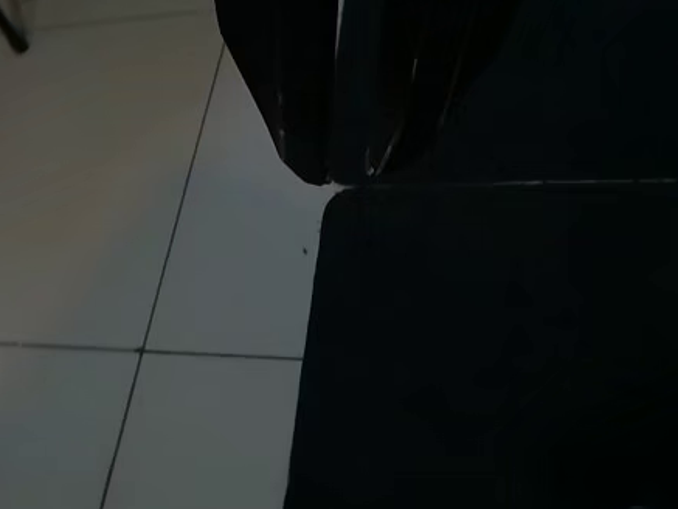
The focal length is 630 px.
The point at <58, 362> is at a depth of 63.5 cm.
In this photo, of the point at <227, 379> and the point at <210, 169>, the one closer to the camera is the point at <227, 379>.
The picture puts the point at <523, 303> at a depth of 53.1 cm.
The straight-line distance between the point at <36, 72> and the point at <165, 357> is 49.9 cm.
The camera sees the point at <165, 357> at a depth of 60.7 cm.
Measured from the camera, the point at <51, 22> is 89.3 cm away.
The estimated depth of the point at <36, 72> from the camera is 84.7 cm.
